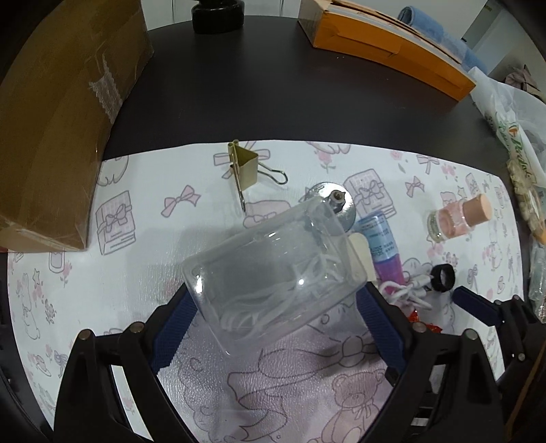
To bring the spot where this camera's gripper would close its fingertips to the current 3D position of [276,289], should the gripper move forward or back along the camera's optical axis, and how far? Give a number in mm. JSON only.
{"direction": "back", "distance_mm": 34}

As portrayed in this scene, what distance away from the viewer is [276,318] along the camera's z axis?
0.305 feet

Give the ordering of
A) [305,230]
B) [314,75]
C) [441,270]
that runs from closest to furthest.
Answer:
[305,230] < [441,270] < [314,75]

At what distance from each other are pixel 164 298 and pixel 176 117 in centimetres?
14.3

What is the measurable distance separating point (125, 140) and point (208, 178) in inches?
3.76

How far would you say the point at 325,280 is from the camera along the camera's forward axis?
0.099m

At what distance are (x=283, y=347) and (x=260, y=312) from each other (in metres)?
0.041

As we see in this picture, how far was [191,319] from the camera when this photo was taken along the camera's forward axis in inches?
3.96

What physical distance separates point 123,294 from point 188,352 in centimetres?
5.9

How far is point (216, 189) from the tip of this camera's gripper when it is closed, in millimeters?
71

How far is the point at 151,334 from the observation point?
0.065 metres

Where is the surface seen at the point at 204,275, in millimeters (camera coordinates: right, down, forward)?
(-35, 24, 94)

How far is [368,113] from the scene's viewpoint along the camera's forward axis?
0.176m

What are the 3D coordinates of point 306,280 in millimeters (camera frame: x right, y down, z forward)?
(14, 27, 99)

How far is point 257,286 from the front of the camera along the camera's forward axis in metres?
0.096

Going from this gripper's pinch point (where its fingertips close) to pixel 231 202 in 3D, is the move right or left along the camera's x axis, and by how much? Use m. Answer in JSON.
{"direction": "left", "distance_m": 0.030}

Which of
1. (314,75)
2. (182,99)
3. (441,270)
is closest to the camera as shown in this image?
(441,270)

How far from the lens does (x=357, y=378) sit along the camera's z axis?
0.362 ft

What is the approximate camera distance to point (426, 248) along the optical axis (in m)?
0.143

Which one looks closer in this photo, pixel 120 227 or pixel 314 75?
pixel 120 227

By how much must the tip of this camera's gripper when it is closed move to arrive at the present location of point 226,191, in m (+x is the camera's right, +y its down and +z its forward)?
(-0.034, -0.057, 0.004)

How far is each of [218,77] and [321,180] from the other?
15.0cm

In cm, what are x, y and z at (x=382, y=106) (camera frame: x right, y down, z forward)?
(11.5, -13.1, 18.4)

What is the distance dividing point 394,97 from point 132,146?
11.44 inches

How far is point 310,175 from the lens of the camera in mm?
146

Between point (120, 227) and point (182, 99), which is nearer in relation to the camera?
point (120, 227)

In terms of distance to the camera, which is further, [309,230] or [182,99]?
[182,99]
